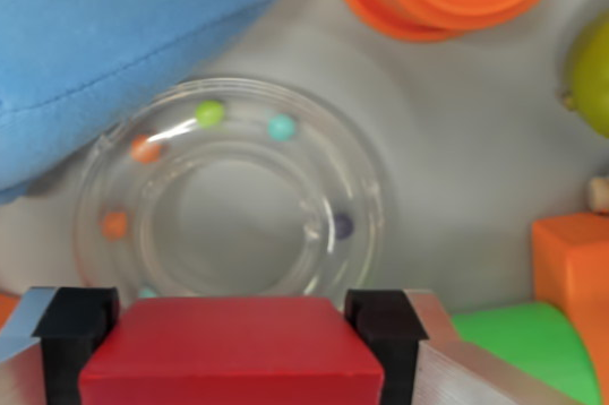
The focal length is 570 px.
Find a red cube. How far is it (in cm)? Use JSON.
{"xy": [182, 361], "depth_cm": 9.2}
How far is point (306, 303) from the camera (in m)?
0.116
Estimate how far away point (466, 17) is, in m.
0.120
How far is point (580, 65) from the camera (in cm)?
13.7
